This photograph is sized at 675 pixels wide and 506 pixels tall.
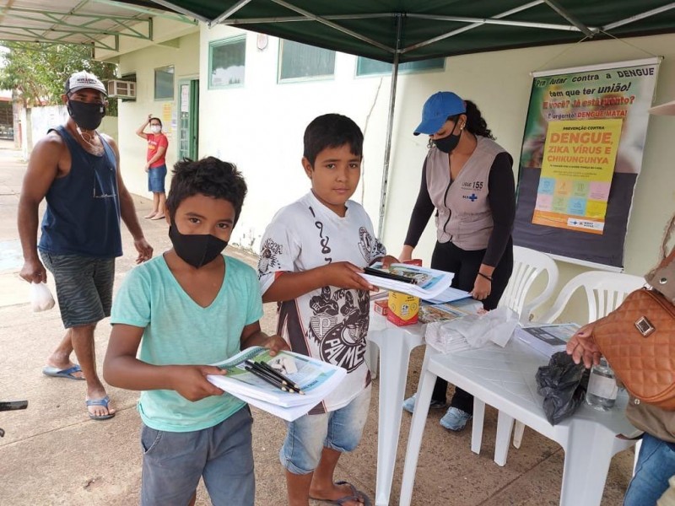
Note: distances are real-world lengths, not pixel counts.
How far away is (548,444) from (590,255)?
1320 mm

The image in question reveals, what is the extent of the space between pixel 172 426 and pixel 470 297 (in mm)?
1683

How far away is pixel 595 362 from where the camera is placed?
1460 mm

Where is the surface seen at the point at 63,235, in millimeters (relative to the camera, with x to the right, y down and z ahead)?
(-1472, -93, 2475)

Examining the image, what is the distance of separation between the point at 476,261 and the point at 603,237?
1.16 meters

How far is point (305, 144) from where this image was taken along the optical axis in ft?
5.33

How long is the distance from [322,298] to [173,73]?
9.06 meters

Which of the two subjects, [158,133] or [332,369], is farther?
[158,133]

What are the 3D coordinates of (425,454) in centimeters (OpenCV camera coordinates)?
(48, 109, 249)

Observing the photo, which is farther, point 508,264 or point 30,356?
point 30,356

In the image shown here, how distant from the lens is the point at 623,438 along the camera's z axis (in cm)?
137

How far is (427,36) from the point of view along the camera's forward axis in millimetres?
3607

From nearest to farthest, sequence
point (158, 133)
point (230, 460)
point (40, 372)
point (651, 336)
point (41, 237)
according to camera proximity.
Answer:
point (651, 336) → point (230, 460) → point (41, 237) → point (40, 372) → point (158, 133)

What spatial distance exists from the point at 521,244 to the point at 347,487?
92.5 inches

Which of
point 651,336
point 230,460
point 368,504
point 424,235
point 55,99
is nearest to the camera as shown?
point 651,336

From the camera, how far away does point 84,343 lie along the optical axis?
103 inches

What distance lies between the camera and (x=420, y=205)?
2.83m

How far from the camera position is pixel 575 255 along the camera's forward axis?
328 centimetres

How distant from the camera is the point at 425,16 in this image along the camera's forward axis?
3.11 metres

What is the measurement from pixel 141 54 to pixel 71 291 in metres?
9.62

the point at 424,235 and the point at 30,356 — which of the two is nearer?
the point at 30,356

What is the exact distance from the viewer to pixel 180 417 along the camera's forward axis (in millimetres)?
1288

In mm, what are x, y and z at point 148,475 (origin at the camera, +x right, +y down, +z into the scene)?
(-538, 631, 1307)
